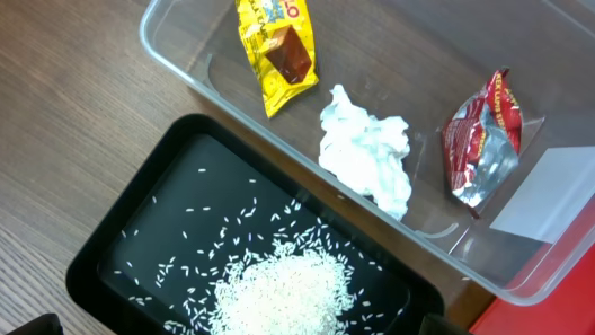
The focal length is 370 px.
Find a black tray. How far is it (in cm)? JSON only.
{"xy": [202, 170], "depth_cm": 33.0}
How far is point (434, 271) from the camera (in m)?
0.331
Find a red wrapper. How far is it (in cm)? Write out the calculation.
Position in the image: (482, 130)
Edges: (457, 110), (516, 164)
Apparent span = sqrt((516 - 457)^2 + (164 - 110)^2) = 80 px
Actual span: about 6.2 cm
Distance = focal length * actual span / apparent span = 370 * 6.2 / 80 = 28.7 cm
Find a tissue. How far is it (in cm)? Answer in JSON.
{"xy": [364, 142], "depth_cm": 29.6}
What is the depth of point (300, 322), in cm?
33.4
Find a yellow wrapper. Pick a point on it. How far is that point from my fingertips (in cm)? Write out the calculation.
Where the fingertips would meet: at (240, 333), depth: about 9.5 cm
Yellow wrapper: at (274, 23), depth: about 27.2 cm
Forward = object depth - fingertip depth = 27.2 - 9.5 = 17.7 cm
Right of the fingertips: about 2.3 cm
Down from the fingertips: about -16.9 cm
Straight-line distance = sqrt(forward^2 + right^2 + down^2) = sqrt(17.7^2 + 2.3^2 + (-16.9)^2) = 24.6 cm
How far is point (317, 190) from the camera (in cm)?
32.8
